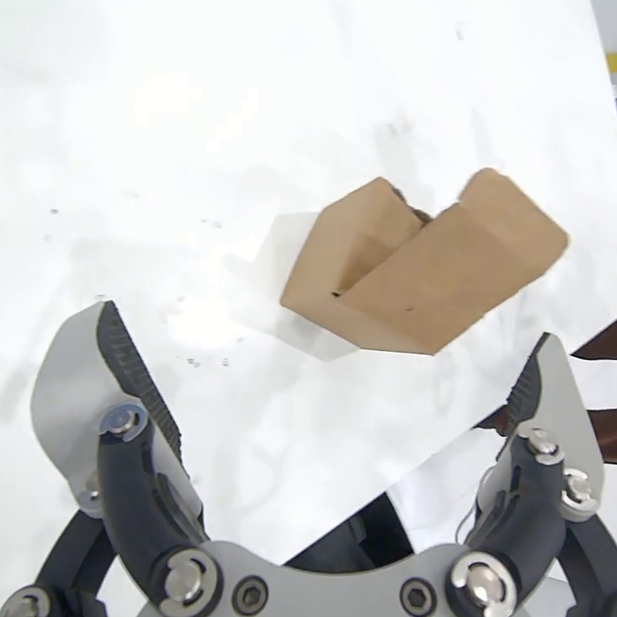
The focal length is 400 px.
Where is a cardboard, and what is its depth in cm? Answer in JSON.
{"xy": [385, 279], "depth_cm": 20.5}
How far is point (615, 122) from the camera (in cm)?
52.7
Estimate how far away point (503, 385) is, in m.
0.401
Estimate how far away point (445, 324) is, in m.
0.231
